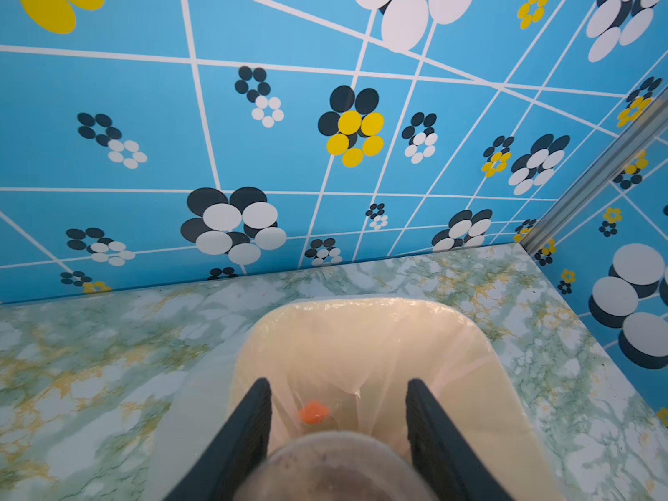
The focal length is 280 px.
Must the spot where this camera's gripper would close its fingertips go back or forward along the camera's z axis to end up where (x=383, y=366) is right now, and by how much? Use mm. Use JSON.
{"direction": "forward", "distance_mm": 185}

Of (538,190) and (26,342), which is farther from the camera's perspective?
(538,190)

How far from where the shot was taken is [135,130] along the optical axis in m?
0.318

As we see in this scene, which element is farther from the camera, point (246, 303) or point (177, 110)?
point (246, 303)

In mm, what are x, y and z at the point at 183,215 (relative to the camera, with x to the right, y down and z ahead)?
(-230, -51, 425)

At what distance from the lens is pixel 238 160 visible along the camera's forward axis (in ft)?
1.244

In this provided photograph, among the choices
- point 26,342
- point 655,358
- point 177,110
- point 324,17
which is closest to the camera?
point 324,17

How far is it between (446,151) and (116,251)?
552 millimetres

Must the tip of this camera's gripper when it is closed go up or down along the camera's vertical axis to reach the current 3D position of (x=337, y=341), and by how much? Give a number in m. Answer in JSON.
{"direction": "down", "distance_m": 0.031}

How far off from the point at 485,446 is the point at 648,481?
482mm

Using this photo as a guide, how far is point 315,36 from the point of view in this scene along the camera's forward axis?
289 millimetres

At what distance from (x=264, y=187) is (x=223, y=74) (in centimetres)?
15.9

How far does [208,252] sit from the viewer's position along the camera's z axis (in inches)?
19.67

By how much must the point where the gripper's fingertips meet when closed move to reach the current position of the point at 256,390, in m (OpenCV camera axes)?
(-0.024, -0.005, -0.009)

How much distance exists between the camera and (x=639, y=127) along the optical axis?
52.2 cm

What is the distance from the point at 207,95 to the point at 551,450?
0.686 m

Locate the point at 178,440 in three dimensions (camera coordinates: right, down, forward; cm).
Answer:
(-9.3, 10.6, 17.4)

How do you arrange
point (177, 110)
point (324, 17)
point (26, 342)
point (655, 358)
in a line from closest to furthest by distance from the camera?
1. point (324, 17)
2. point (177, 110)
3. point (26, 342)
4. point (655, 358)

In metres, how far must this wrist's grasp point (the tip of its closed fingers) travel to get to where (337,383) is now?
0.215

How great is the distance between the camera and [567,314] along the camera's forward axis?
633 millimetres

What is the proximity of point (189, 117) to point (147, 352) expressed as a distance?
0.323m

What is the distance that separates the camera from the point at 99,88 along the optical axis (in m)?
0.280

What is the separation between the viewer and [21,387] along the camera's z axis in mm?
370

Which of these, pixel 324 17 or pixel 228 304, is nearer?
pixel 324 17

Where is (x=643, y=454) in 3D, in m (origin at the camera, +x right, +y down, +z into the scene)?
(0.513, 0.318, 0.482)

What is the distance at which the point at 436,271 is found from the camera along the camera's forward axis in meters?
0.638

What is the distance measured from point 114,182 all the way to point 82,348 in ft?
0.771
